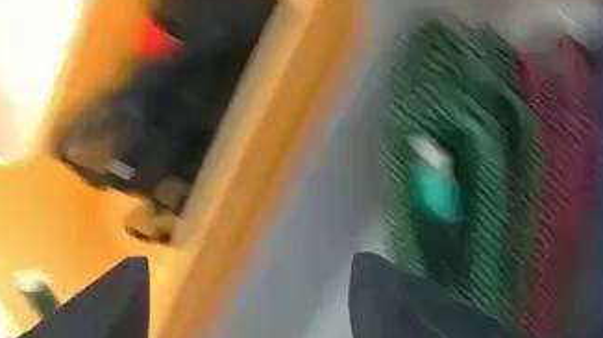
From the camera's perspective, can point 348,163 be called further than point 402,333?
Yes

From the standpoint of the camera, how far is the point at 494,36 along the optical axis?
0.17m

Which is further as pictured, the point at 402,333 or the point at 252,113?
the point at 252,113

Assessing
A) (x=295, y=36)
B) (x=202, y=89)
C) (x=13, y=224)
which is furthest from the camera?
(x=13, y=224)

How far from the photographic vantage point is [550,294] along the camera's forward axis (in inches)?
6.44

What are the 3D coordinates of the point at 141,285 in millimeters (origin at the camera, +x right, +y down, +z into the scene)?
(-24, 17, 87)

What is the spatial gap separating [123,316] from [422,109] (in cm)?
12.0

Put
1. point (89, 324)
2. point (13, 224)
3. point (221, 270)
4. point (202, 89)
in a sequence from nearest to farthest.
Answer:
point (89, 324), point (221, 270), point (202, 89), point (13, 224)

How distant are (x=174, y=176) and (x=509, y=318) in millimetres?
134

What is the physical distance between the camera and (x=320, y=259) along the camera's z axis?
205 millimetres

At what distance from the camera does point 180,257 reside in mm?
165

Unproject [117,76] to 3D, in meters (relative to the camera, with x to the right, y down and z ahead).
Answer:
(-0.084, -0.042, 0.265)

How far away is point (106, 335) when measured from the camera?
69 mm

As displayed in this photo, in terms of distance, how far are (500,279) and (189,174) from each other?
0.410 feet

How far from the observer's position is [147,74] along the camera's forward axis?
8.71 inches

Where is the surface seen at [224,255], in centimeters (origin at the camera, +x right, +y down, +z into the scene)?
(-2.3, 2.6, 17.4)

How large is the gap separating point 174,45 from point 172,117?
3.9 cm

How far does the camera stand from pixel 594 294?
0.16m

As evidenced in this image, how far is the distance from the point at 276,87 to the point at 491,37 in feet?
0.20

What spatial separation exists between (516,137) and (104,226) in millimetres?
195

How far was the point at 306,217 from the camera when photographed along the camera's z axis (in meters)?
0.19

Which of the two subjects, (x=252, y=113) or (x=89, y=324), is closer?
(x=89, y=324)

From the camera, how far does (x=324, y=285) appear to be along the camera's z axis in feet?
0.70
